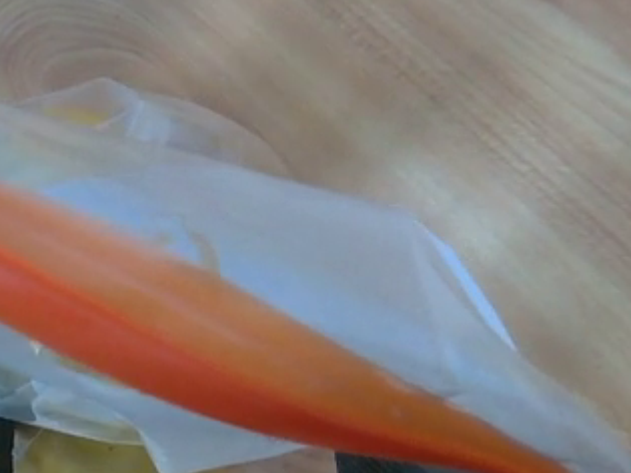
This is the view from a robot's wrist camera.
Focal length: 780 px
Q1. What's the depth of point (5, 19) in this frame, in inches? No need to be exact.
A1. About 9 in

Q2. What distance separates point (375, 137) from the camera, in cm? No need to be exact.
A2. About 18 cm

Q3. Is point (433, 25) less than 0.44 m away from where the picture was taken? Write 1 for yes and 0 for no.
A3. 1

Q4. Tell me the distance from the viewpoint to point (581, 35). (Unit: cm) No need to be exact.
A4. About 17 cm

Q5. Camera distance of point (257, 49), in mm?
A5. About 195 mm

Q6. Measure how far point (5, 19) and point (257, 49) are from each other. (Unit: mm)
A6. About 84 mm

